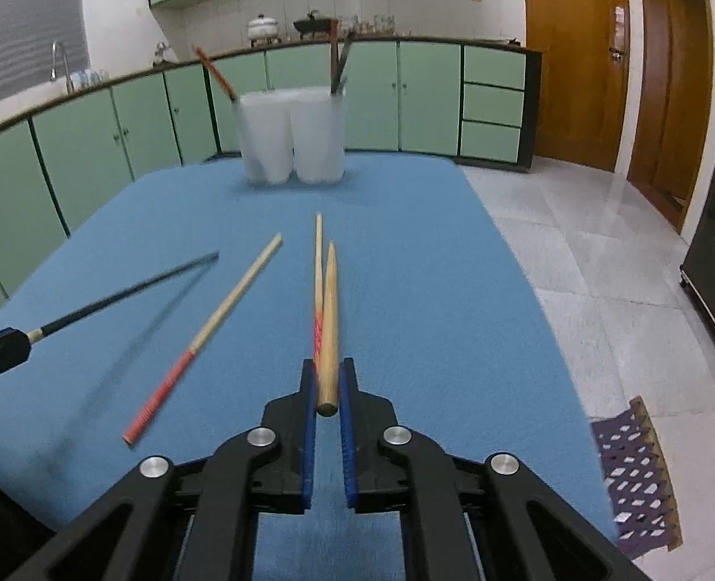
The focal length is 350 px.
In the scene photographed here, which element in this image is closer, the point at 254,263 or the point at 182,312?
the point at 182,312

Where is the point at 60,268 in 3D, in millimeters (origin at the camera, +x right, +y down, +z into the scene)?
(-362, -23, 312)

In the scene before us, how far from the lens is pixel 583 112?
194.8cm

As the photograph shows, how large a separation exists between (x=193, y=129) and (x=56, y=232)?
1182 millimetres

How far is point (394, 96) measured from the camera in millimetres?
1799

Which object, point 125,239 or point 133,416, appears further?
point 125,239

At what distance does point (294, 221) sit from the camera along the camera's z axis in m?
0.366

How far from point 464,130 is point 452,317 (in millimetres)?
1942

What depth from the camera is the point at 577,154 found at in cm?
216.1

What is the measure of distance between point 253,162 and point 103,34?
2.337 meters

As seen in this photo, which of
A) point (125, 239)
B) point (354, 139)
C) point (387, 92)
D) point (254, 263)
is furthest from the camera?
point (354, 139)

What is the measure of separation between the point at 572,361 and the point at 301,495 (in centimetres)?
98.1

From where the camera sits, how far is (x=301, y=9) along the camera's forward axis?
75.40 inches

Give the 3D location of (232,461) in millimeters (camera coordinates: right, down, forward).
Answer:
(-26, 38, 66)

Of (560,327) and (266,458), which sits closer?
(266,458)

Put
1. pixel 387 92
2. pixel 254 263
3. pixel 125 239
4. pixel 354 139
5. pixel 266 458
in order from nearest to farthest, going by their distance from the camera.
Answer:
pixel 266 458, pixel 254 263, pixel 125 239, pixel 387 92, pixel 354 139

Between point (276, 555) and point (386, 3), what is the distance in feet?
8.903

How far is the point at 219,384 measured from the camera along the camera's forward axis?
202mm

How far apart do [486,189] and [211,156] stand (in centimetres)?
182.0

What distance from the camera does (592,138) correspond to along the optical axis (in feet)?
6.698

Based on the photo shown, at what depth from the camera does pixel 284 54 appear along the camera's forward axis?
173.6 centimetres

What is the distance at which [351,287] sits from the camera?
27.6 cm

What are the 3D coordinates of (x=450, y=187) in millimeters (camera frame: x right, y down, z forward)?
(124, -133, 434)
